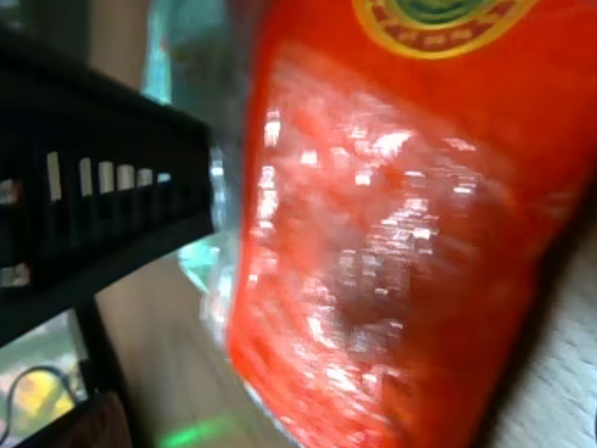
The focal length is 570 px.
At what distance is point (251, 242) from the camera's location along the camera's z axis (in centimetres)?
11.8

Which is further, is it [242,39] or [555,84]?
[242,39]

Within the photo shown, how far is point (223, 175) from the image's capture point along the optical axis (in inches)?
5.47

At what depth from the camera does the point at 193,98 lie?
0.155 meters

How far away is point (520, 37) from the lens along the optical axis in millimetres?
68

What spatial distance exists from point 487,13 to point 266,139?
0.047m

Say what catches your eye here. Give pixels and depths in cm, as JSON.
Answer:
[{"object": "packet", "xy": [407, 207], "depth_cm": 8.5}]

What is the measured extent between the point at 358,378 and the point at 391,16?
63 millimetres

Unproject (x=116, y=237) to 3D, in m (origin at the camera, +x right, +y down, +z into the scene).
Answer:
(-0.045, 0.003, 0.146)

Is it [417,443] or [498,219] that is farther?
[417,443]

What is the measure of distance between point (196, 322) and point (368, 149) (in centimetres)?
21.9

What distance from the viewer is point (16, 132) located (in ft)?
0.393

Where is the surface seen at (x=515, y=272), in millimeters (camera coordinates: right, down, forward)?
(33, 7, 83)

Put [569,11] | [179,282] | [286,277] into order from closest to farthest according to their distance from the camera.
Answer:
[569,11] < [286,277] < [179,282]

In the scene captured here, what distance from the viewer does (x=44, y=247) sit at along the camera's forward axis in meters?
0.140

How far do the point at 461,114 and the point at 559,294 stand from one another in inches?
1.75

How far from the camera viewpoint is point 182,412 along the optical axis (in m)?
0.335

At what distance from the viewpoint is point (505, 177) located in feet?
0.239
